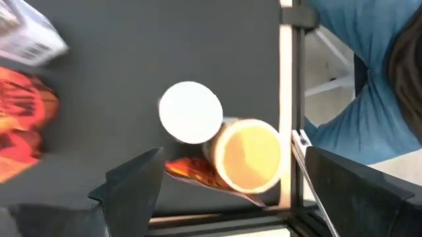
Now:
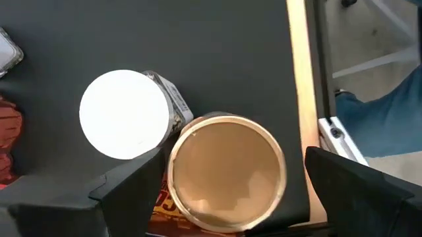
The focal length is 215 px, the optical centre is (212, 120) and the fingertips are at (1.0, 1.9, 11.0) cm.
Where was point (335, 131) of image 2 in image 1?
[302, 140]
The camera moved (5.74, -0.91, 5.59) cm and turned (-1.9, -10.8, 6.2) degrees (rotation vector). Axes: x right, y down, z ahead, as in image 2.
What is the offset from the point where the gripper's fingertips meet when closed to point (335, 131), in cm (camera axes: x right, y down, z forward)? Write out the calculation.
Match in image 1: (302, 140)
Lens distortion: small
With the camera's turn undone = (302, 140) rotated by (1.9, 10.8, -6.2) degrees = (356, 121)
Shift in x = 356 - 335 = 21 px
Pixels from centre = 356 - 212 = 144 px
Depth = (focal length * move right - pixels from centre * move ahead) / shift = (215 * 5.74 - 144 * 5.59) / 21 = (1234.1 - 804.96) / 21 = 429.14 / 21 = 20.4 cm
Right of the camera = (x - centre x) * depth / focal length = (335 - 212) * 20.4 / 215 = 11.7 cm
Down from the camera = (y - centre y) * depth / focal length = (131 - 120) * 20.4 / 215 = 1.0 cm
From the fingertips = (right, down, depth) - fingertips = (11.7, 1.0, 20.4) - (1.0, 1.9, 11.0) = (10.7, -0.9, 9.4) cm
Between the fingers? no
